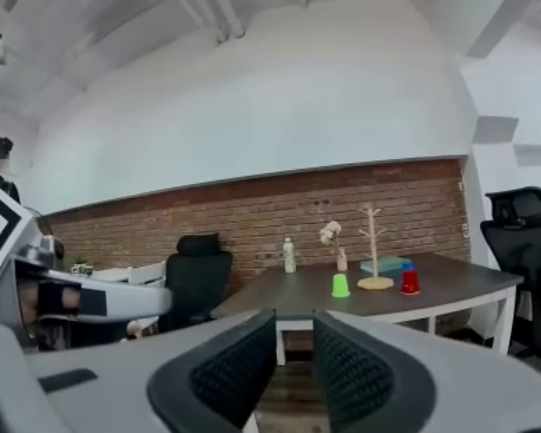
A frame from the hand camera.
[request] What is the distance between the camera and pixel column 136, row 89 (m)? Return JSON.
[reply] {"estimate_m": 1.85}
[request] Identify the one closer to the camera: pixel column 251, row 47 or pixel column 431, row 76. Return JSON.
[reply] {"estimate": "pixel column 431, row 76"}
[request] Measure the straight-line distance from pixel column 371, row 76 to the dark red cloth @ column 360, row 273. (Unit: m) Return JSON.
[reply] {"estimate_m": null}
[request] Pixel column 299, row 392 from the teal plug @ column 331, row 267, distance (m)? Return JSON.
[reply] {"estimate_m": null}
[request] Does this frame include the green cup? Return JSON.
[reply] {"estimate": true}
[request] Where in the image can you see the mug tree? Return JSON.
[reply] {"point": [374, 248]}
